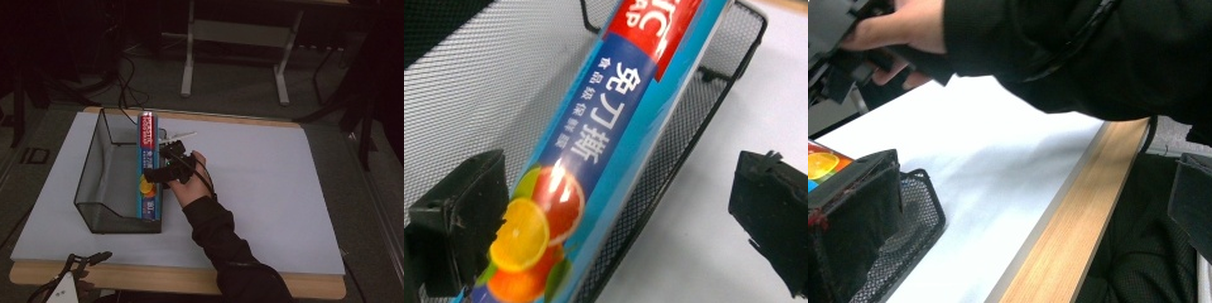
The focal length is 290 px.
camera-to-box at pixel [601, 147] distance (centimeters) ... 13
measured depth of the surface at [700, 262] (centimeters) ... 20
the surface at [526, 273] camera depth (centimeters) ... 13
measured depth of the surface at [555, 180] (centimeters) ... 13
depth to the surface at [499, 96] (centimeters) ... 29
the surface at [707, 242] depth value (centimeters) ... 21
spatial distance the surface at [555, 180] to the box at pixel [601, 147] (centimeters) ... 3
